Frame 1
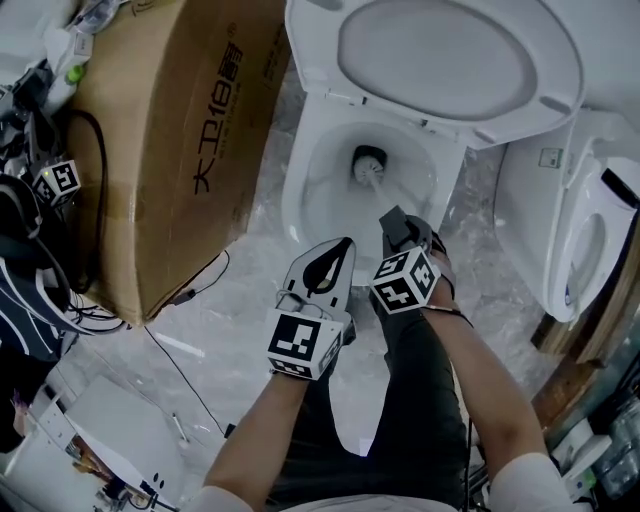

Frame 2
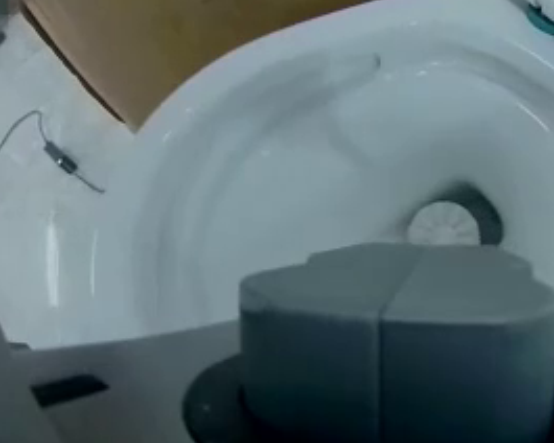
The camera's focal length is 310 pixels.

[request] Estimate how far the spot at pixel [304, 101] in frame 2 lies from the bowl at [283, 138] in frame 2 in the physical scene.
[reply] 0.039 m
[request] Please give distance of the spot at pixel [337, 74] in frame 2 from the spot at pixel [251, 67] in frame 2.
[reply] 0.075 m
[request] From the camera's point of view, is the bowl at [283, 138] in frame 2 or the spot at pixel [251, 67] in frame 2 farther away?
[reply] the bowl at [283, 138] in frame 2
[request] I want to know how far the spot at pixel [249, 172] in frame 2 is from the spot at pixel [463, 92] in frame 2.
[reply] 0.220 m
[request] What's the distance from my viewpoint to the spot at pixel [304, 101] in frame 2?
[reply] 0.274 m
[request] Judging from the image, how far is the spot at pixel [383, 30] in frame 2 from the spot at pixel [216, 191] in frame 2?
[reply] 0.194 m
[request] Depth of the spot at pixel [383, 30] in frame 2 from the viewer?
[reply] 0.223 m
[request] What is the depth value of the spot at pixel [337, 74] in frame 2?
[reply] 0.259 m
